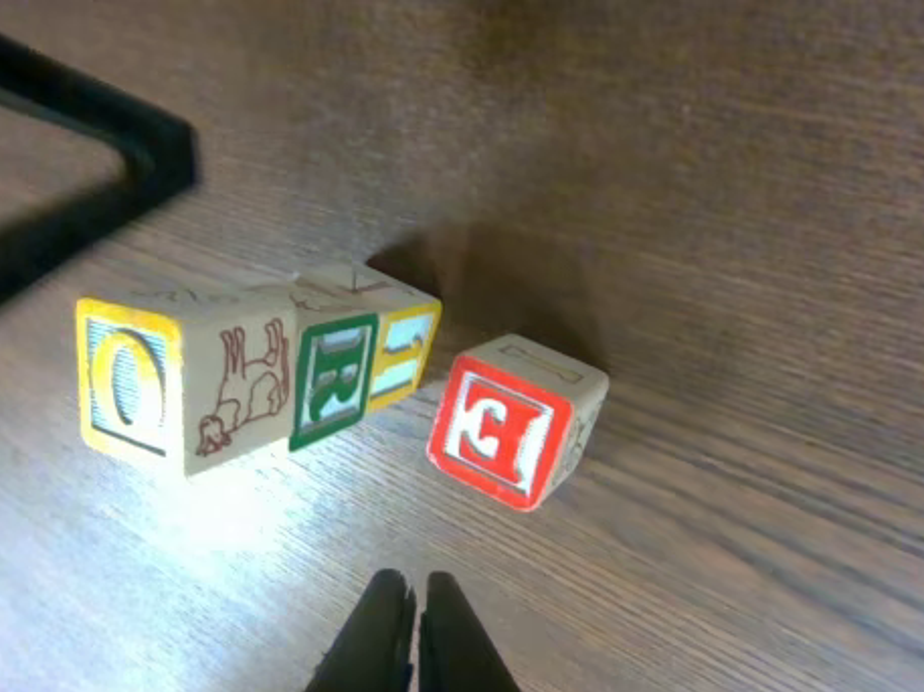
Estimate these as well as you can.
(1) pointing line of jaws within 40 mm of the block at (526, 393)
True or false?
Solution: true
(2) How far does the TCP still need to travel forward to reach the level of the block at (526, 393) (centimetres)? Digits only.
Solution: 5.8
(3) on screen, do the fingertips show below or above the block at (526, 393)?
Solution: below
